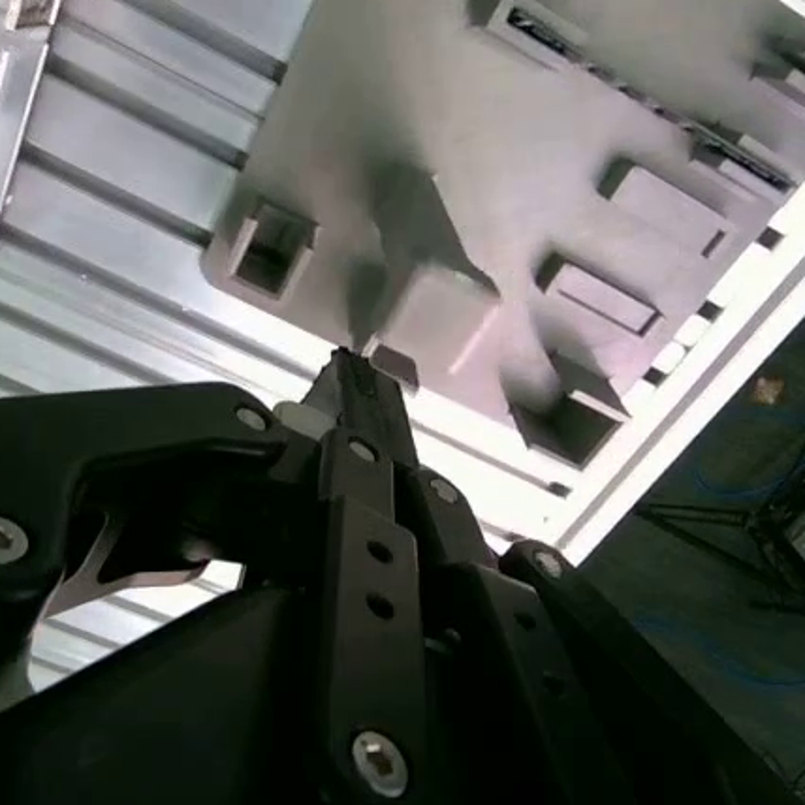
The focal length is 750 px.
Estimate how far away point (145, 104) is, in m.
0.32
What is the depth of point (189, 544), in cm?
11.5
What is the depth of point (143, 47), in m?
0.31
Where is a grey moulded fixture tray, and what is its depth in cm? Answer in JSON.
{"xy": [501, 192], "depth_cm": 32.4}
